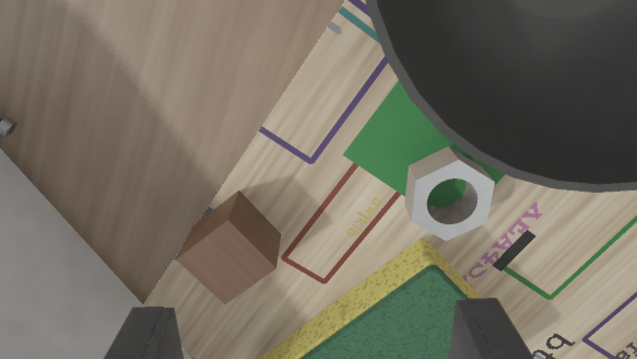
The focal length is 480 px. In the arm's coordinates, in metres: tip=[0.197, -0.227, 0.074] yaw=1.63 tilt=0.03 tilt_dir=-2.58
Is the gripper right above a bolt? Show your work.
Bolt: at (1, 124)
Spot straight below the gripper: (316, 176)
Gap right in the picture ≈ -0.128 m
Gap up in the picture ≈ 0.027 m
Picture right, in the arm's axes = (cos(yaw), sin(yaw)) = (cos(1.63), sin(1.63)) = (-0.059, 0.998)
Picture up, in the arm's axes = (-sin(yaw), cos(yaw)) = (-0.998, -0.059)
Move = gap right × picture right + gap up × picture up = -0.128 × (-0.059, 0.998) + 0.027 × (-0.998, -0.059) = (-0.019, -0.129) m
Goal = tip + move = (0.197, -0.227) + (-0.019, -0.129) = (0.178, -0.356) m
Length of the move = √((-0.019)² + (-0.129)²) = 0.130 m
Lined up (within 0.02 m)? 0.130 ≥ 0.02, so no
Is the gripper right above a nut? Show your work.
Nut: at (459, 210)
Spot straight below the gripper: (316, 176)
Gap right in the picture ≈ 0.061 m
Gap up in the picture ≈ -0.015 m
Picture right, in the arm's axes = (cos(yaw), sin(yaw)) = (cos(1.63), sin(1.63)) = (-0.059, 0.998)
Picture up, in the arm's axes = (-sin(yaw), cos(yaw)) = (-0.998, -0.059)
Move = gap right × picture right + gap up × picture up = 0.061 × (-0.059, 0.998) + (-0.015) × (-0.998, -0.059) = (0.011, 0.062) m
Goal = tip + move = (0.197, -0.227) + (0.011, 0.062) = (0.208, -0.165) m
Length of the move = √(0.011² + 0.062²) = 0.063 m
Lined up (within 0.02 m)? 0.063 ≥ 0.02, so no
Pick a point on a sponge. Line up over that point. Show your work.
Sponge: at (376, 334)
Spot straight below the gripper: (316, 176)
Gap right in the picture ≈ 0.024 m
Gap up in the picture ≈ -0.065 m
Picture right, in the arm's axes = (cos(yaw), sin(yaw)) = (cos(1.63), sin(1.63)) = (-0.059, 0.998)
Picture up, in the arm's axes = (-sin(yaw), cos(yaw)) = (-0.998, -0.059)
Move = gap right × picture right + gap up × picture up = 0.024 × (-0.059, 0.998) + (-0.065) × (-0.998, -0.059) = (0.063, 0.028) m
Goal = tip + move = (0.197, -0.227) + (0.063, 0.028) = (0.260, -0.199) m
Length of the move = √(0.063² + 0.028²) = 0.069 m
Lined up before moving (within 0.02 m)? 0.069 ≥ 0.02, so no
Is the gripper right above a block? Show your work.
Block: at (231, 249)
Spot straight below the gripper: (316, 176)
Gap right in the picture ≈ -0.035 m
Gap up in the picture ≈ -0.020 m
Picture right, in the arm's axes = (cos(yaw), sin(yaw)) = (cos(1.63), sin(1.63)) = (-0.059, 0.998)
Picture up, in the arm's axes = (-sin(yaw), cos(yaw)) = (-0.998, -0.059)
Move = gap right × picture right + gap up × picture up = -0.035 × (-0.059, 0.998) + (-0.020) × (-0.998, -0.059) = (0.022, -0.034) m
Goal = tip + move = (0.197, -0.227) + (0.022, -0.034) = (0.219, -0.261) m
Length of the move = √(0.022² + (-0.034)²) = 0.040 m
Lined up (within 0.02 m)? 0.040 ≥ 0.02, so no
